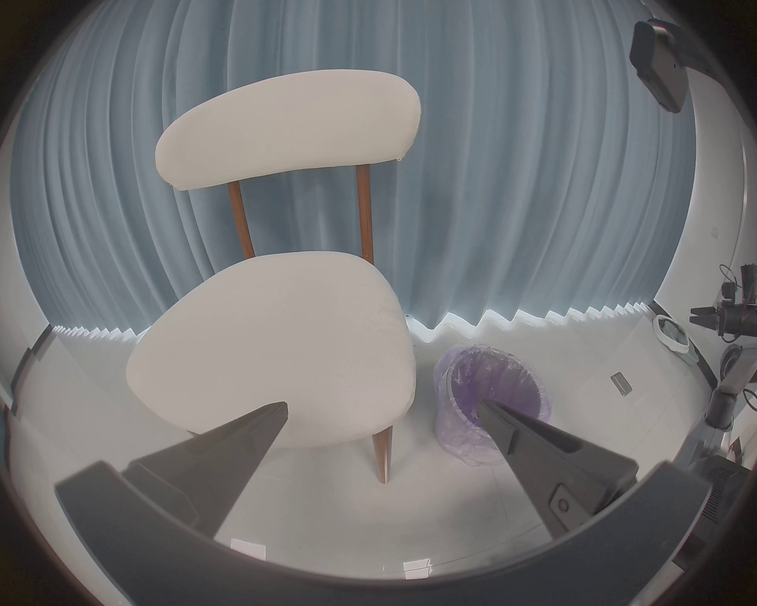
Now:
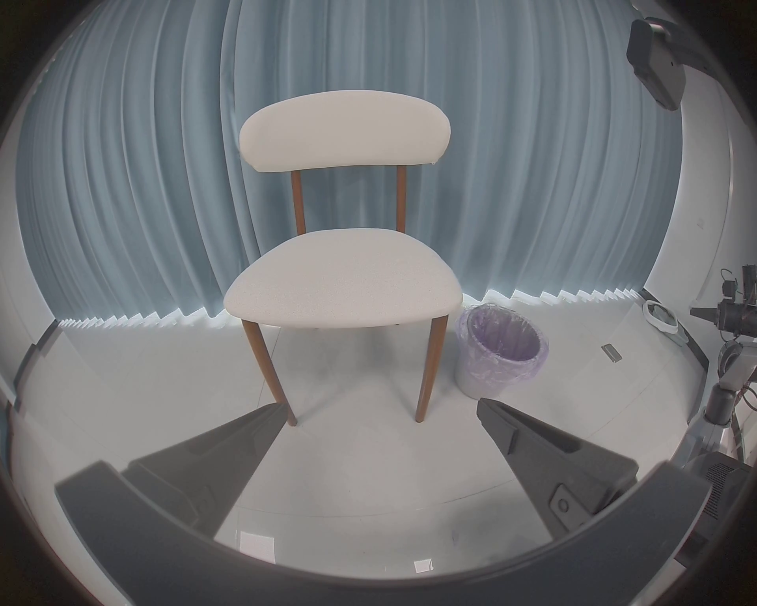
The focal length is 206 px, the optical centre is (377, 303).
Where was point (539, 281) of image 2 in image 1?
[546, 299]
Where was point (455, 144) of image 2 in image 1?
[442, 135]
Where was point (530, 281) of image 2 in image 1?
[536, 300]
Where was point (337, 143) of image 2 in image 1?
[266, 143]
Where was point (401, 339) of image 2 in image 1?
hidden
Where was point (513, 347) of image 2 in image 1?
[507, 399]
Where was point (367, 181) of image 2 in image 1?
[326, 187]
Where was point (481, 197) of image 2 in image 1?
[478, 202]
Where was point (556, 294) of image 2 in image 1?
[564, 313]
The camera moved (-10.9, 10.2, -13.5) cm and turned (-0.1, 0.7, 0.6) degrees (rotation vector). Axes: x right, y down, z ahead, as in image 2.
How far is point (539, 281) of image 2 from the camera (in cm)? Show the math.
Same point in image 1: (546, 299)
Lens distortion: too large to triangulate
Estimated depth ≈ 98.3 cm
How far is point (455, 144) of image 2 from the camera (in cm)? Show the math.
Same point in image 1: (442, 135)
Lens distortion: too large to triangulate
Estimated depth ≈ 58.6 cm
